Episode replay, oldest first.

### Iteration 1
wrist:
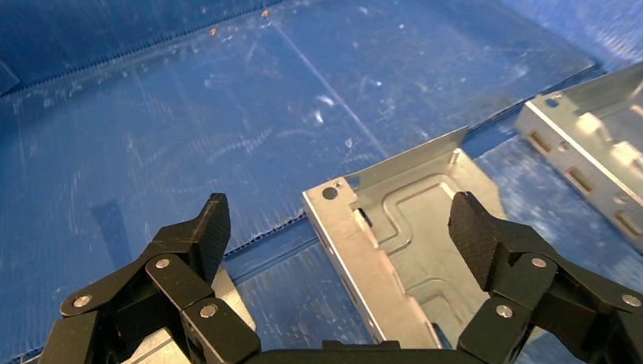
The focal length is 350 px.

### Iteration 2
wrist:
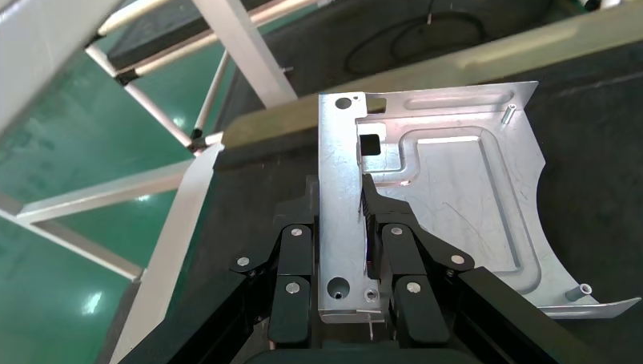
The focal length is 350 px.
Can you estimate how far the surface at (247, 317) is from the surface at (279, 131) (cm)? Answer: 21
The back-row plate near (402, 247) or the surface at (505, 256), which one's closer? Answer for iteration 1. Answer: surface at (505, 256)
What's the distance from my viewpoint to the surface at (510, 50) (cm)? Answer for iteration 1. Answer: 31
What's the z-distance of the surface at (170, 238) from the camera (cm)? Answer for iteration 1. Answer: 12
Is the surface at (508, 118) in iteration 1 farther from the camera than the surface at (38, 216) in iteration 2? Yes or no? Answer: no
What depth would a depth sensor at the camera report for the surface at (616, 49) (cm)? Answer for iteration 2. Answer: 22
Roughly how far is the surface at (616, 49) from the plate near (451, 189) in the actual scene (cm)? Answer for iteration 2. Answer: 15
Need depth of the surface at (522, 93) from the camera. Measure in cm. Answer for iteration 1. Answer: 28
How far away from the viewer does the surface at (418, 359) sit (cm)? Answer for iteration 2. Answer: 7
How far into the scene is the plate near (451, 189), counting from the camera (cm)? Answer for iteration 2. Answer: 18
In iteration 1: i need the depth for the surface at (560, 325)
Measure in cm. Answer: 10
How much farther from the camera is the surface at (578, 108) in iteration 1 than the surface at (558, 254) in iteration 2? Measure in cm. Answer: 7
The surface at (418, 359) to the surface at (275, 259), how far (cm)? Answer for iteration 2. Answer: 6
